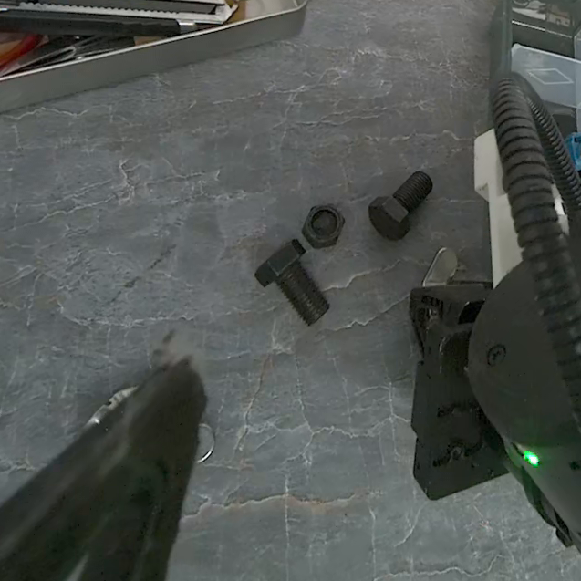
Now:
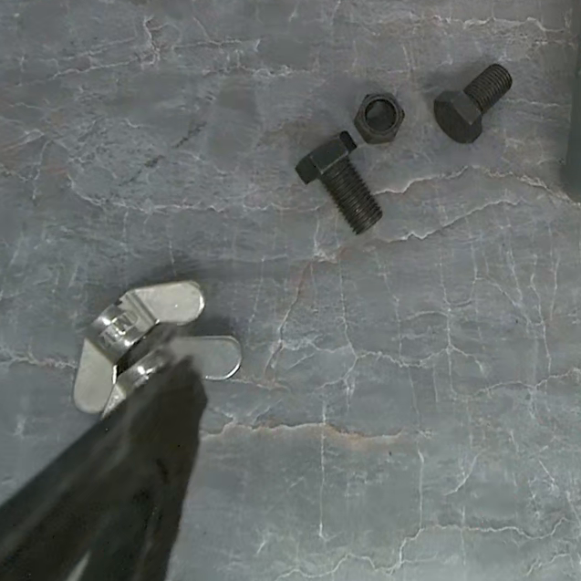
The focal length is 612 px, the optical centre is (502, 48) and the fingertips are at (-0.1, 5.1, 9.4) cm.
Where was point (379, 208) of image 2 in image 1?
[327, 302]
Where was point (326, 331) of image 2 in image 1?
[286, 413]
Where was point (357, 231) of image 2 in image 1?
[309, 323]
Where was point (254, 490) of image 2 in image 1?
[228, 560]
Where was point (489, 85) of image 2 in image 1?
[414, 189]
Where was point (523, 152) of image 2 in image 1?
[446, 243]
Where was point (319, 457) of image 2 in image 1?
[284, 525]
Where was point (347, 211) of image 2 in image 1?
[300, 307]
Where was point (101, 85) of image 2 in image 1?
[85, 222]
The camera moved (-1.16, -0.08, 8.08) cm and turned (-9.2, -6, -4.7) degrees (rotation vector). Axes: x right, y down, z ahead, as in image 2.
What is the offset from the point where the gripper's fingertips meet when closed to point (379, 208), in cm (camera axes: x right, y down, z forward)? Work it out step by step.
In image 1: (327, 302)
Lens distortion: small, but non-square pixels can throw off triangulation
Depth: about 27.2 cm
Right of the camera: about -5.5 cm
Down from the camera: about 6.6 cm
Offset = (right, down, depth) - fingertips = (-5.5, 6.6, 27.2) - (-0.1, 5.1, 9.4) = (-5.4, 1.5, 17.8) cm
Between the fingers? no
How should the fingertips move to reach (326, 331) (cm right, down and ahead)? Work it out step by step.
In image 1: (286, 413)
Lens distortion: small, but non-square pixels can throw off triangulation
Depth: about 26.0 cm
Right of the camera: about -7.5 cm
Down from the camera: about 11.3 cm
Offset = (right, down, depth) - fingertips = (-7.5, 11.3, 26.0) - (-0.1, 5.1, 9.4) = (-7.4, 6.2, 16.6) cm
Between the fingers? no
